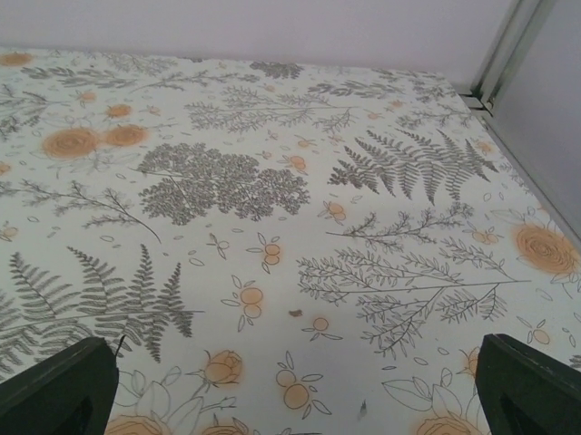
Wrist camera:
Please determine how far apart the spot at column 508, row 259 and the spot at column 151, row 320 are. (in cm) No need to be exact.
24 centimetres
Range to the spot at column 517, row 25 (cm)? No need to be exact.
43 centimetres
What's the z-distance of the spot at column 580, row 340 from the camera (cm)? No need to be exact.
23 centimetres
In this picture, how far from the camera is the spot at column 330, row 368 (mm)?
201 millimetres
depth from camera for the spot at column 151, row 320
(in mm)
209 millimetres
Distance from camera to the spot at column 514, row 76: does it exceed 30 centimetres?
yes
